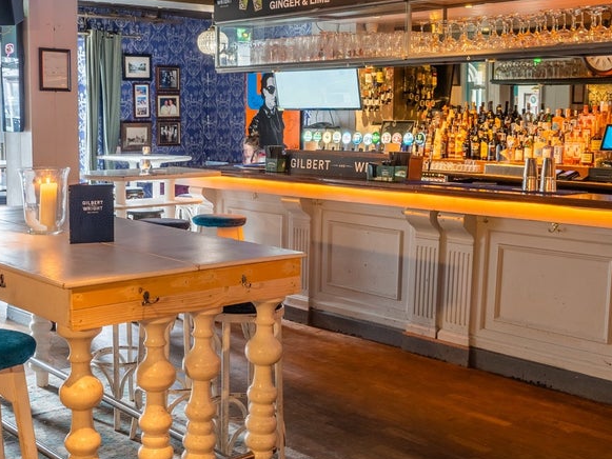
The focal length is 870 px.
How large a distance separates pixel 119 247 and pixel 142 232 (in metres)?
0.46

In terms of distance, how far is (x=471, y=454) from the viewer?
3956mm

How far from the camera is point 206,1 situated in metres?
8.12

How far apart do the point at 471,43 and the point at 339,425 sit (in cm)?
289

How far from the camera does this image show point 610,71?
26.2 ft

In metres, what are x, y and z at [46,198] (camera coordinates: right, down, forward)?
(-1.07, -0.13, 3.51)

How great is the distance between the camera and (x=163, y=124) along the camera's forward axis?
12.3 metres

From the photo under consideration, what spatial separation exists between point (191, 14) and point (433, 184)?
25.1ft

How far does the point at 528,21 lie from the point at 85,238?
12.1 ft

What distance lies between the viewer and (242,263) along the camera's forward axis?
3.00 m

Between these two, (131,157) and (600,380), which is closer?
(600,380)

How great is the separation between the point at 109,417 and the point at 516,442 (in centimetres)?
197

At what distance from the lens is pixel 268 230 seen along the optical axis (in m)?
6.49

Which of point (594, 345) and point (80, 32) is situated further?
point (80, 32)

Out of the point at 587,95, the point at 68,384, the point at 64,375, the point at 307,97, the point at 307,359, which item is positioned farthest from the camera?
the point at 307,97

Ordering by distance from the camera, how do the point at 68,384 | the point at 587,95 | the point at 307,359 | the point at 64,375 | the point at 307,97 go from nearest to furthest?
the point at 68,384 → the point at 64,375 → the point at 307,359 → the point at 587,95 → the point at 307,97

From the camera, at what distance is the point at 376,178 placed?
231 inches

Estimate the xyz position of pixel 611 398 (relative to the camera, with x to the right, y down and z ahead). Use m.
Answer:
(1.61, 0.90, 4.72)

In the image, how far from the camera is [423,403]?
4.64 m

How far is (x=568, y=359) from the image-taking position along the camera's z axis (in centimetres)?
489

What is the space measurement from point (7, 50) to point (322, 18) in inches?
96.2

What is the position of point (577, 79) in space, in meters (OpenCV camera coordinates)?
(2.49, -1.38, 8.21)

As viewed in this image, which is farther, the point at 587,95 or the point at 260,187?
the point at 587,95
